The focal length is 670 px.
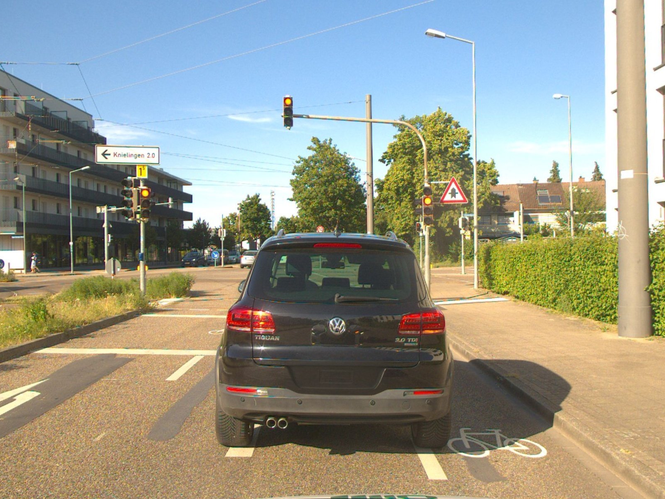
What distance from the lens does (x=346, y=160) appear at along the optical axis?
218 ft

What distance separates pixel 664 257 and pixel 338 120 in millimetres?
11051

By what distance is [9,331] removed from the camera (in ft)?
37.1

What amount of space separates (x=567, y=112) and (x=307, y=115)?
663 inches

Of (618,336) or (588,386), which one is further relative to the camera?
(618,336)

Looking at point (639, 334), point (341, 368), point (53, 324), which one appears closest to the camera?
point (341, 368)

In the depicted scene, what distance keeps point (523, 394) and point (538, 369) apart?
1.05 m

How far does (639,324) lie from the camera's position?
10.6 meters

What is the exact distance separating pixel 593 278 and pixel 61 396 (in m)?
10.1

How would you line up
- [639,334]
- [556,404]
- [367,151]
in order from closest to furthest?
[556,404] → [639,334] → [367,151]

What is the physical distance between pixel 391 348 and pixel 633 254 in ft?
24.6

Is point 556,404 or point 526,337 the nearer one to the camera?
point 556,404

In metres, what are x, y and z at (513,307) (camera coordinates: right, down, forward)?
(4.52, 1.38, 16.63)

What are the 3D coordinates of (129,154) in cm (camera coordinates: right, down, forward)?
(-580, -261, 1932)

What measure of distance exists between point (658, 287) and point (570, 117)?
887 inches

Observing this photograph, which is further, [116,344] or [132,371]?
[116,344]

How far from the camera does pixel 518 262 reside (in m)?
18.7

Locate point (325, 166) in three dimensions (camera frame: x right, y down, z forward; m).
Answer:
(-0.70, -7.97, 68.12)

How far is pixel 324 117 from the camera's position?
19.6 metres

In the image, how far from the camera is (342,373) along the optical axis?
15.1 ft

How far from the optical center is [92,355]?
32.3ft

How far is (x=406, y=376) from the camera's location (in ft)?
15.2

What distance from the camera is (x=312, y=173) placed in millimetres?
67130
